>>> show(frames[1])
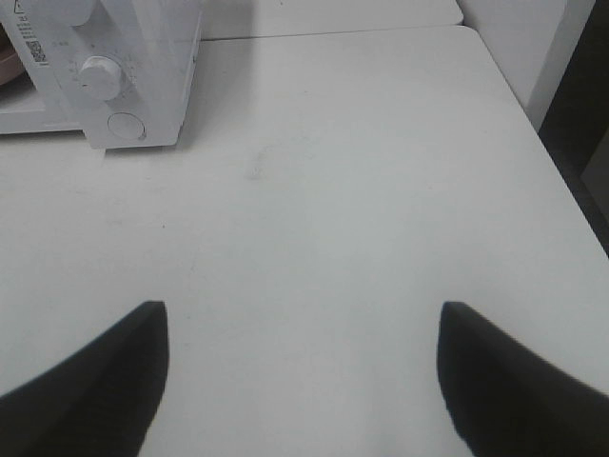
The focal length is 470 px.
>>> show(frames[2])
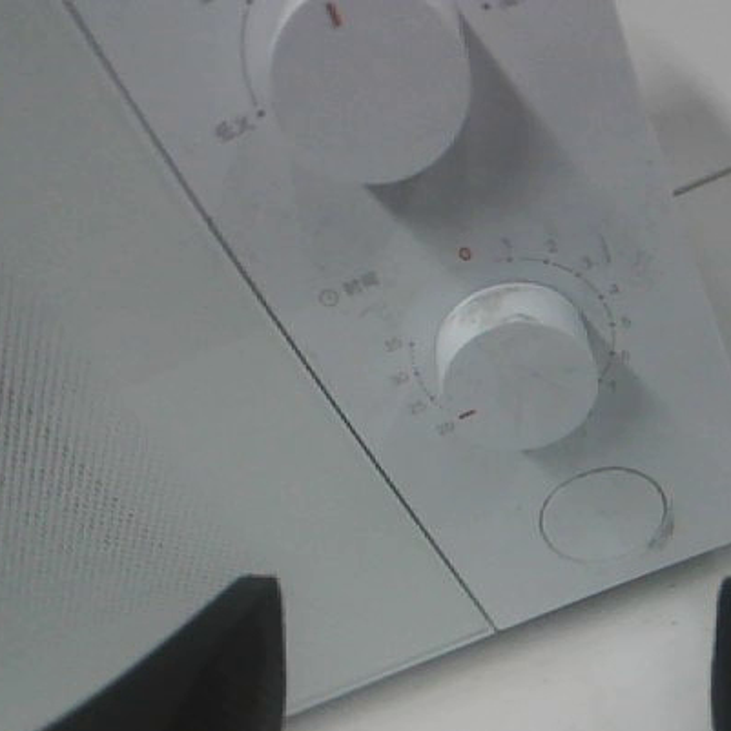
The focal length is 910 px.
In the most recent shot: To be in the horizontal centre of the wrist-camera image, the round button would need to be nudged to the left.
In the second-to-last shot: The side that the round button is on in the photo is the left.
